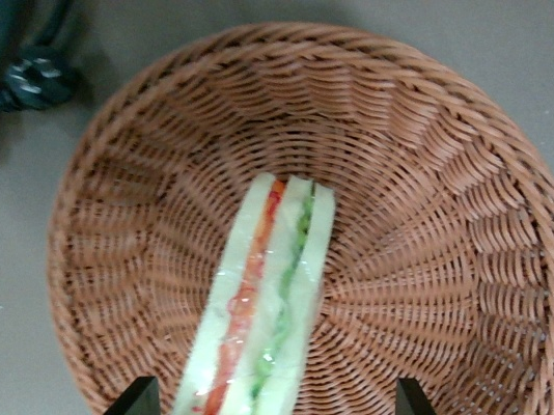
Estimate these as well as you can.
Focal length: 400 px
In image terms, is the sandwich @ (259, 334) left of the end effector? Yep.
